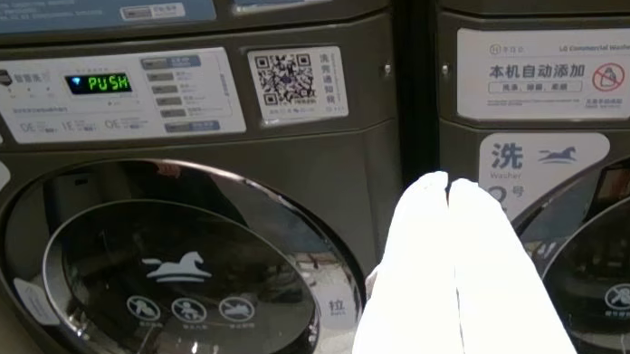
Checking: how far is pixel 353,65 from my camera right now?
67.1cm
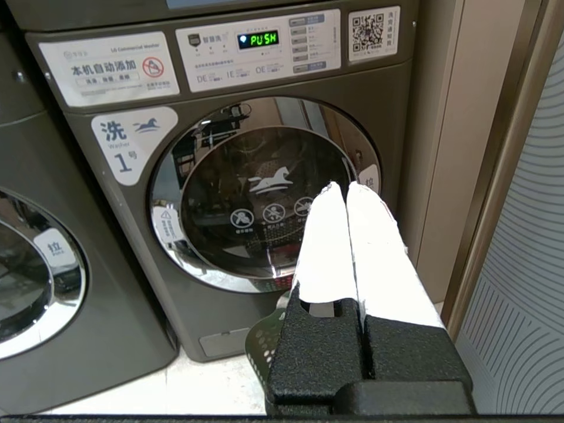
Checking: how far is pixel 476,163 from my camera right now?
91.9cm
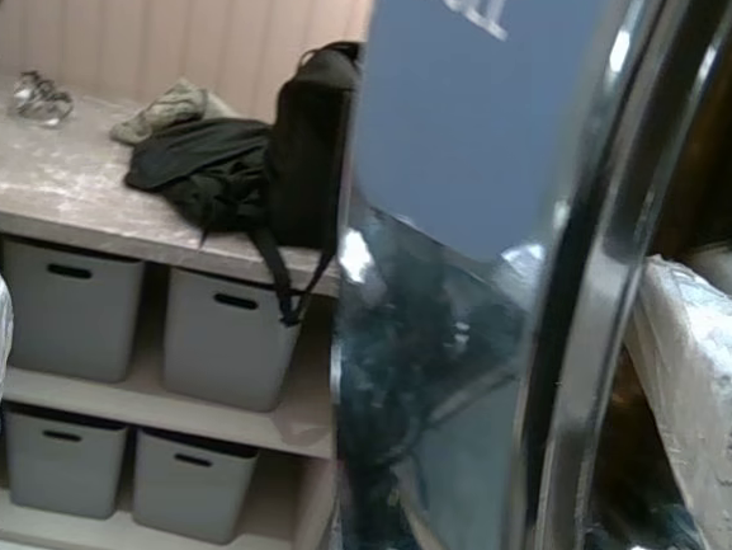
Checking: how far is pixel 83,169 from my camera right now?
127.5cm
